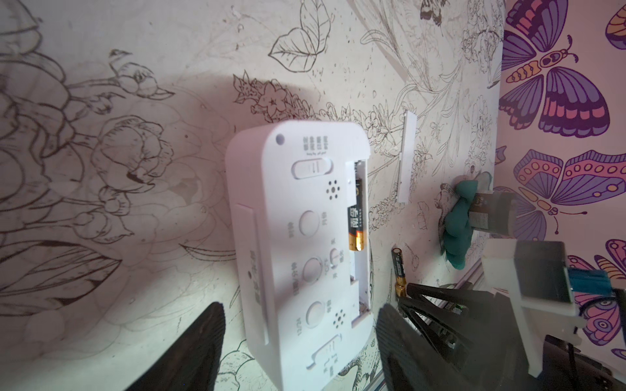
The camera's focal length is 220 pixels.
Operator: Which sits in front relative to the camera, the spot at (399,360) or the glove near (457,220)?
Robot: spot at (399,360)
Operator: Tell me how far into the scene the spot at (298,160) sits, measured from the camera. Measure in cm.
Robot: 9.9
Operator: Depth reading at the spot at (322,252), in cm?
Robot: 11.3
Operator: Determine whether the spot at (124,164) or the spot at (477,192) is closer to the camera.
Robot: spot at (124,164)
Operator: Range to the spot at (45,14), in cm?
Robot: 8.0
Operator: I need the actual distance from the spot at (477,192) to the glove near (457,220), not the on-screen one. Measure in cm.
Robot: 9.3
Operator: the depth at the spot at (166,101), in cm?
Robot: 10.6
